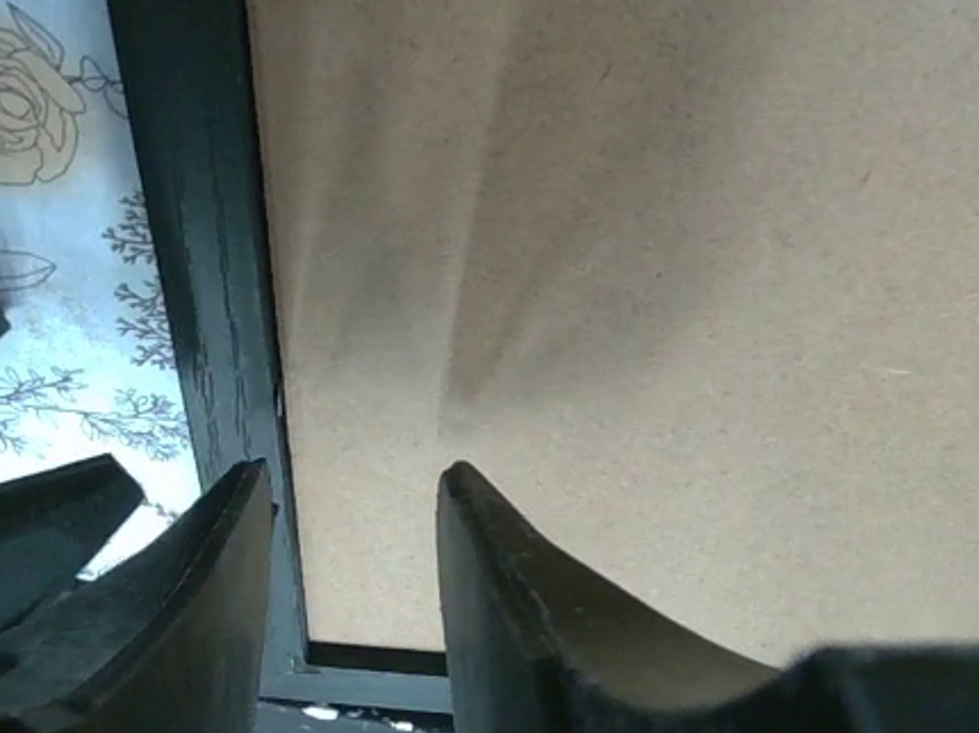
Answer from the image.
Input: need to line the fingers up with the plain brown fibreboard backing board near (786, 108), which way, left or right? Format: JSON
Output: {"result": "right"}
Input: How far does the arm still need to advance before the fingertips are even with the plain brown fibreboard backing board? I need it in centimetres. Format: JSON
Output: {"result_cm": 1.7}
